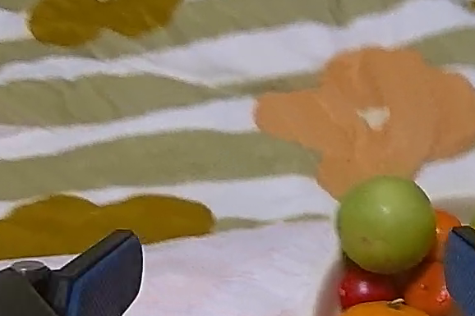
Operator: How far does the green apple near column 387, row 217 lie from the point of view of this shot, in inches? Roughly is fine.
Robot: Looks like 12 inches.
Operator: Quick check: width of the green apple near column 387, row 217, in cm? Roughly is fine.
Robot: Around 5 centimeters across.
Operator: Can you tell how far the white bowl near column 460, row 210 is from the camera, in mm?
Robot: The depth is 359 millimeters.
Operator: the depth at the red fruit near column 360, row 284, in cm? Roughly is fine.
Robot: The camera is 32 centimeters from the red fruit near column 360, row 284.
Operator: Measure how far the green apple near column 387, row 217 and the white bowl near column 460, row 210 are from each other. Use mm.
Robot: Estimated: 80 millimeters.
